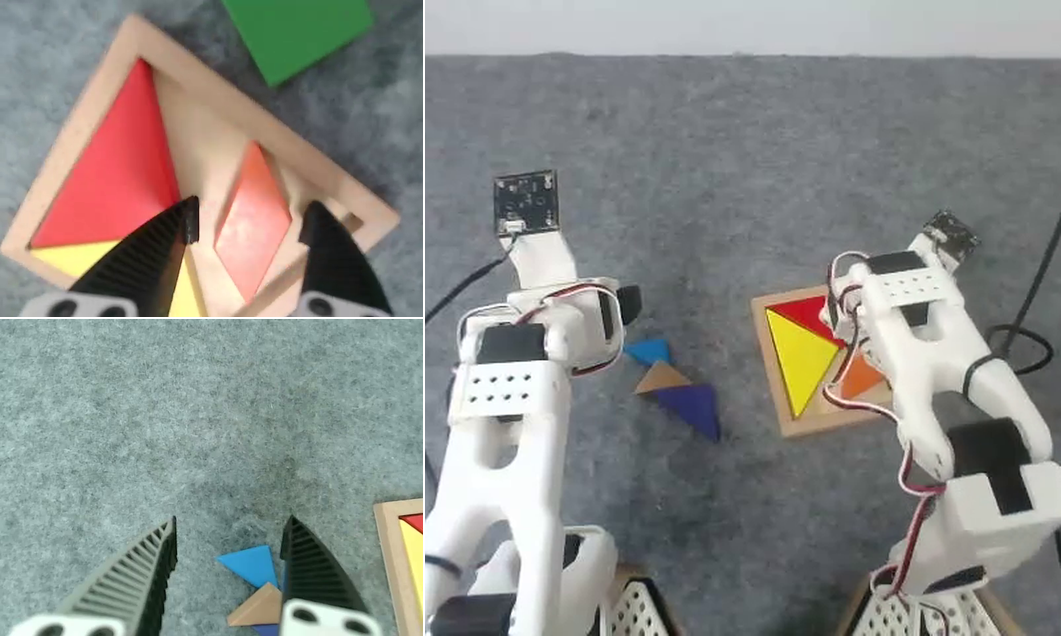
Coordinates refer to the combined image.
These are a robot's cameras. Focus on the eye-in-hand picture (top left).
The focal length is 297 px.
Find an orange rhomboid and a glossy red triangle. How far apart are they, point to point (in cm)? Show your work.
Orange rhomboid: pixel (254, 228), depth: about 12.3 cm
Glossy red triangle: pixel (112, 172), depth: about 12.2 cm
Difference across the image: about 6.3 cm
Depth difference = 12.3 - 12.2 = 0.1 cm
Total distance = sqrt(difference across the image^2 + depth difference^2) = sqrt(6.3^2 + 0.1^2) = 6.3 cm
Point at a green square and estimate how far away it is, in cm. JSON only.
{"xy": [296, 30], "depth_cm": 9.3}
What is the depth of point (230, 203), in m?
0.12
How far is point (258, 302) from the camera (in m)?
0.14
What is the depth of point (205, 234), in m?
0.14
